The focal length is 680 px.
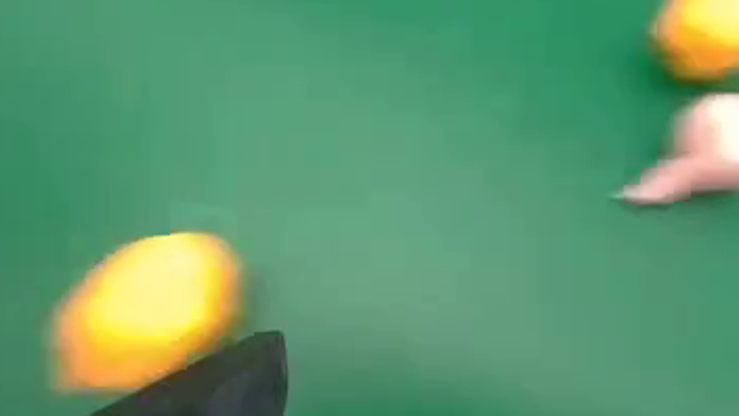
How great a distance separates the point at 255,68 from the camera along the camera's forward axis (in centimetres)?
34.2

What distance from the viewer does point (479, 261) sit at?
0.32 metres

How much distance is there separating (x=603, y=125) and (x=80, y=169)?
24.8 cm

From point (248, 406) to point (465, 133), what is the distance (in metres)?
0.26

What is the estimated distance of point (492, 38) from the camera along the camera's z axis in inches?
13.67

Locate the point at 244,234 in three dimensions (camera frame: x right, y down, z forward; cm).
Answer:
(-5.5, 1.2, 32.2)

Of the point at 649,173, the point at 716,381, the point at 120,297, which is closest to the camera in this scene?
the point at 120,297

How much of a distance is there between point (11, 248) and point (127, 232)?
0.05 metres

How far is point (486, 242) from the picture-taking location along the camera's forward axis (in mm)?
321

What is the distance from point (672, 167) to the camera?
1.016ft

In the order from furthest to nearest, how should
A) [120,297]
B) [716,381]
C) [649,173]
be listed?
[649,173] > [716,381] > [120,297]

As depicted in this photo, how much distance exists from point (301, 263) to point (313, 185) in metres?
0.04

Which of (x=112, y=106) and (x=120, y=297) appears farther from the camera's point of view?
(x=112, y=106)

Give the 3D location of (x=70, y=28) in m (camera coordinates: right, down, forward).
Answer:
(-0.137, -0.083, 0.347)

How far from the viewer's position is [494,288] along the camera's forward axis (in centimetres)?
31.5

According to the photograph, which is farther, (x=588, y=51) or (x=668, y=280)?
(x=588, y=51)

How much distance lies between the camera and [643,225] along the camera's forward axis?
12.71 inches

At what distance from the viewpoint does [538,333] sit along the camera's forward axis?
31.0cm

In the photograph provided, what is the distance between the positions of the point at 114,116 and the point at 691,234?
0.28 meters

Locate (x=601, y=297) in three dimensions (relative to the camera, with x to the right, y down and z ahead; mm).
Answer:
(112, 43, 314)

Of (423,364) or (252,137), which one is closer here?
(423,364)

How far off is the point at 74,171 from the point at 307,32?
0.408 ft

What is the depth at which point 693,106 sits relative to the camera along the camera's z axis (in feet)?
1.11
